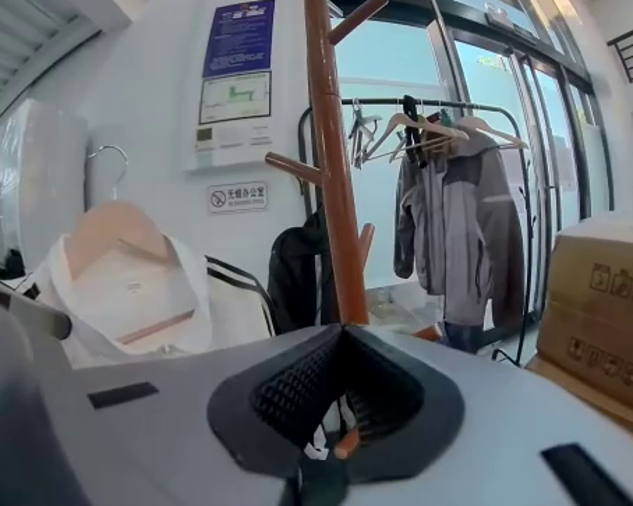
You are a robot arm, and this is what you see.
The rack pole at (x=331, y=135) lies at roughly 8 inches from the camera.
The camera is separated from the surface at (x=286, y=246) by 27 inches.
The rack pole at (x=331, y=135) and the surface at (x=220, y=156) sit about 27 inches from each other.
